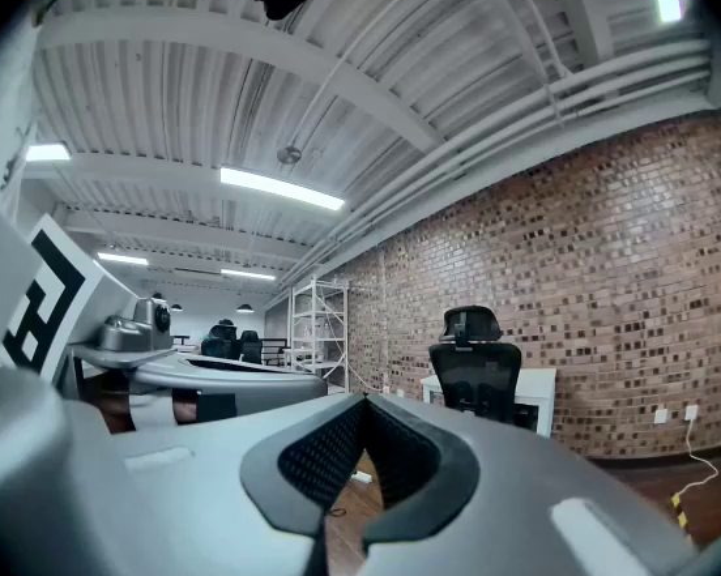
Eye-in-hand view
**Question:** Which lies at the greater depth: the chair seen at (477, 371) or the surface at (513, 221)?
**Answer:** The surface at (513, 221)

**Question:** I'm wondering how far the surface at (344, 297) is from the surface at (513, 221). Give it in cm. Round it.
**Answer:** 259 cm

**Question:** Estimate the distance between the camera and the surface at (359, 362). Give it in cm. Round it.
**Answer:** 281 cm

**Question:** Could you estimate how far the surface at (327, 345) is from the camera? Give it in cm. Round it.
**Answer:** 364 cm

